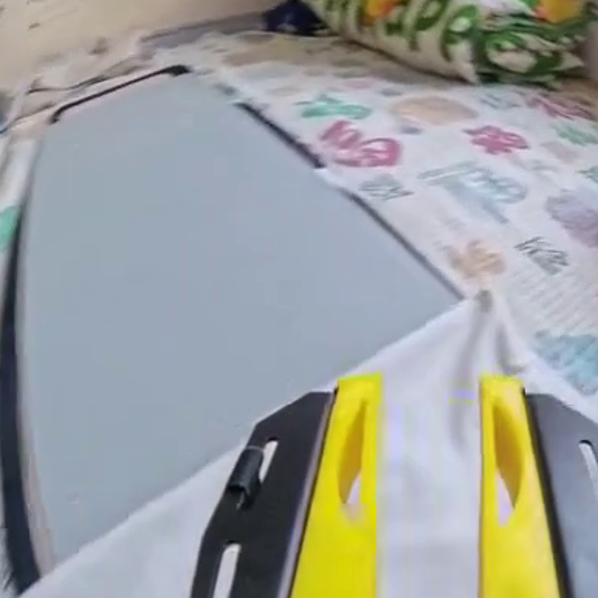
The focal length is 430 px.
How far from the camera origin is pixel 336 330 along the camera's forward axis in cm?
55.2

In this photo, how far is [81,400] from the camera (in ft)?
1.79

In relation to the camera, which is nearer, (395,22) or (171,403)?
(171,403)

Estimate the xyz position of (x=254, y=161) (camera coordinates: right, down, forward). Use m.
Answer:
(-0.104, -0.294, 0.941)

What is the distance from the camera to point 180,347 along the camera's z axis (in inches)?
22.75

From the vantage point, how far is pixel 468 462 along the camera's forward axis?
396mm

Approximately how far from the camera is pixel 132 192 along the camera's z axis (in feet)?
3.03

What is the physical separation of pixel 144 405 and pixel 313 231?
1.221 feet

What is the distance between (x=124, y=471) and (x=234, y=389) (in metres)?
0.16

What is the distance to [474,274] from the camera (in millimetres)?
638

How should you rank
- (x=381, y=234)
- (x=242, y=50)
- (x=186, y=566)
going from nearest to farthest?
(x=186, y=566) → (x=381, y=234) → (x=242, y=50)

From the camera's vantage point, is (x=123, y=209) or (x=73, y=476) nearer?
(x=73, y=476)

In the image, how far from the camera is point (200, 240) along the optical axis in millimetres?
743

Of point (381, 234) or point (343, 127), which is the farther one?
point (343, 127)

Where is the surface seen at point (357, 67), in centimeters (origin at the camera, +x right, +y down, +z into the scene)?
(17.1, -88.8, 156.0)

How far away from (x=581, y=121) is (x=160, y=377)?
144.5 cm

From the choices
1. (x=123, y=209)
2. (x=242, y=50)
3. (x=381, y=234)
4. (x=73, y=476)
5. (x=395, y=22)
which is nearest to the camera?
(x=73, y=476)

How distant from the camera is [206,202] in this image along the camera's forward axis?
0.84 meters

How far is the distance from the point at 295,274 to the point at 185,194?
1.208 feet

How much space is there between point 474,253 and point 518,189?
276 millimetres

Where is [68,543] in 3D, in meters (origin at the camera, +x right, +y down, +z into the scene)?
(-0.273, 0.247, 0.411)

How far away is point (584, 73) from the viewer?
1.54 m

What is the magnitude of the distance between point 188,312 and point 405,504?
15.65 inches
